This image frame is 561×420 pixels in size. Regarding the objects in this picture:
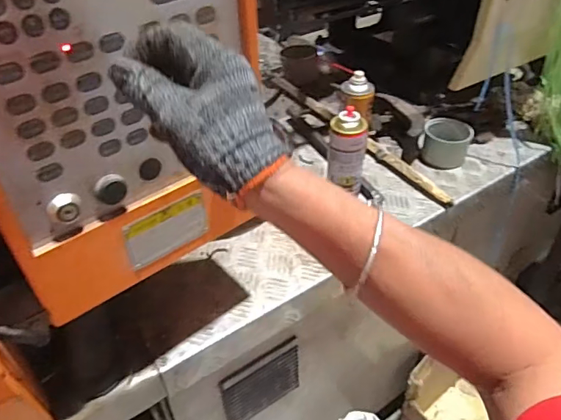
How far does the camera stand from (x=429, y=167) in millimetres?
988

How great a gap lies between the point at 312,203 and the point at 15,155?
26.1 cm

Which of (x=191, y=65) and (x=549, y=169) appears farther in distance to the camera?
(x=549, y=169)

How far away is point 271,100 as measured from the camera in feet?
4.048

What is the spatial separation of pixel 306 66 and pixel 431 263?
1054 mm

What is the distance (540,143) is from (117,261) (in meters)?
0.960

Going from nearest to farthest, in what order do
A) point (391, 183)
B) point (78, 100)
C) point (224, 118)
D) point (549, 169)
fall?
1. point (224, 118)
2. point (78, 100)
3. point (391, 183)
4. point (549, 169)

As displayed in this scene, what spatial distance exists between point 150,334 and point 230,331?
116 mm

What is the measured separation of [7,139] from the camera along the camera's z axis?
377 mm

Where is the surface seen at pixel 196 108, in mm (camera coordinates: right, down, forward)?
(-49, -59, 274)

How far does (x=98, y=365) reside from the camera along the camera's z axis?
600 mm

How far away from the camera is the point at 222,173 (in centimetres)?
27.8

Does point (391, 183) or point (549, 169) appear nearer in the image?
point (391, 183)

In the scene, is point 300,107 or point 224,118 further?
point 300,107

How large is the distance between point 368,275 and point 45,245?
1.027 feet

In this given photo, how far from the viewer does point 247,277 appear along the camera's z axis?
769mm

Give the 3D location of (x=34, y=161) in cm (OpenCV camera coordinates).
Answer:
(-20.9, -4.2, 40.1)

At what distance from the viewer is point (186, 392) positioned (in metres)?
0.725

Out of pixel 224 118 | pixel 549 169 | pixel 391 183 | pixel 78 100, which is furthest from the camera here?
pixel 549 169

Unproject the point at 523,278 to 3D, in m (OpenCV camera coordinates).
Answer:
(0.698, 0.198, 1.357)

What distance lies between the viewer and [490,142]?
1.048 metres

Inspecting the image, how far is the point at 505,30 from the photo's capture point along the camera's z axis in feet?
2.753

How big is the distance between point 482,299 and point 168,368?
488mm
